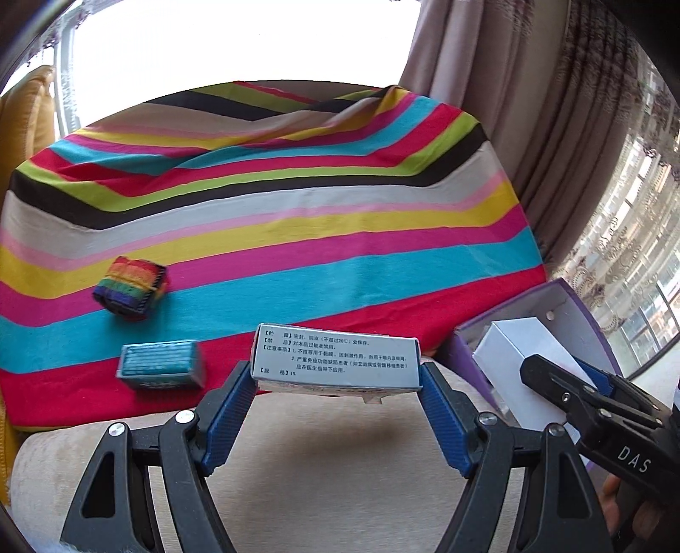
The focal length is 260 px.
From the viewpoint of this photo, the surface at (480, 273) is 0.297 m away.
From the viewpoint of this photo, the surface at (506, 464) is 0.049 m away.
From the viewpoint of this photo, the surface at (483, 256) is 0.322 m away.
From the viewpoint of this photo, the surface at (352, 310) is 0.236 m away.
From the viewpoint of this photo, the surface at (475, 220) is 0.386 m away.
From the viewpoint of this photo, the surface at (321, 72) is 0.469 m away.
